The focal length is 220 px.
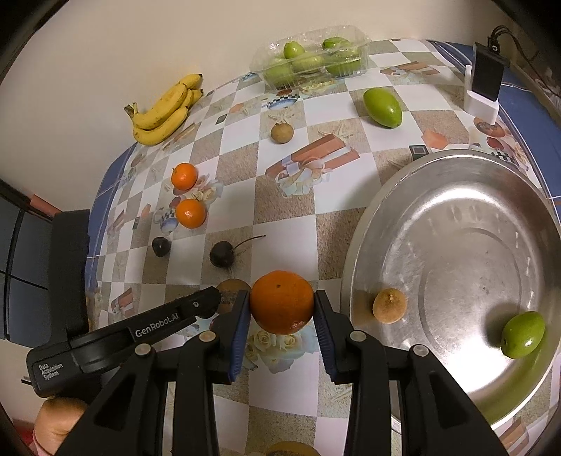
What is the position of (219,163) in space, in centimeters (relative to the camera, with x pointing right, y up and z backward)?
(-8.5, 11.1, -28.4)

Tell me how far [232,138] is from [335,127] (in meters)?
0.154

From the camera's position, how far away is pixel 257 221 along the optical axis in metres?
0.225

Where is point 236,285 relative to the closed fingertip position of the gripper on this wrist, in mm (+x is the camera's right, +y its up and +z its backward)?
(-44, -8, -81)

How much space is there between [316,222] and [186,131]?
1.153 feet

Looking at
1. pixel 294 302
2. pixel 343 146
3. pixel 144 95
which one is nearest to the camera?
pixel 294 302

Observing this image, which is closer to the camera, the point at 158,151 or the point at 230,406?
the point at 230,406

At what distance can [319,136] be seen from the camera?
0.227 meters

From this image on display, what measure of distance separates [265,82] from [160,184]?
10.05 inches

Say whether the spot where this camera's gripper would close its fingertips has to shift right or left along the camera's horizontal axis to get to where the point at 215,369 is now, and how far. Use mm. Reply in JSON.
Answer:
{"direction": "left", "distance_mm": 23}

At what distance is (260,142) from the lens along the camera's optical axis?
263 millimetres

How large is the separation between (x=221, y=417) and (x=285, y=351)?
114 millimetres

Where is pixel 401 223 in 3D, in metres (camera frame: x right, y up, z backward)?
(0.101, 0.015, -0.158)

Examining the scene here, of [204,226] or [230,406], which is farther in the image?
[204,226]

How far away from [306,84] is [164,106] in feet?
1.014

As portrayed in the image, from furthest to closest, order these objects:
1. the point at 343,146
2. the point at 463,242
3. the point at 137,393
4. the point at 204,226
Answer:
the point at 204,226 → the point at 343,146 → the point at 463,242 → the point at 137,393

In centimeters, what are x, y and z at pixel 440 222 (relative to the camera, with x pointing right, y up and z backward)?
(13.8, 1.6, -14.7)

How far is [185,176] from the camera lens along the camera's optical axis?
0.273 metres

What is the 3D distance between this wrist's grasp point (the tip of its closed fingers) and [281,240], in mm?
86

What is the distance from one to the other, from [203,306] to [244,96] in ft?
1.165

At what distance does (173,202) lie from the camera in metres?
0.304

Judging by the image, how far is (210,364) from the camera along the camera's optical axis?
6.5 cm

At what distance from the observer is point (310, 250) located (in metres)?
0.191

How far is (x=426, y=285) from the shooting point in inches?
5.51

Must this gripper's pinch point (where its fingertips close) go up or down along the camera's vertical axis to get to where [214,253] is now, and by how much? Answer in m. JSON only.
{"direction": "up", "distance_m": 0.024}

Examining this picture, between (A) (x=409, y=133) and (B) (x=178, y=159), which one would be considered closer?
(A) (x=409, y=133)

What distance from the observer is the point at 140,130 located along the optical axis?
1.307ft
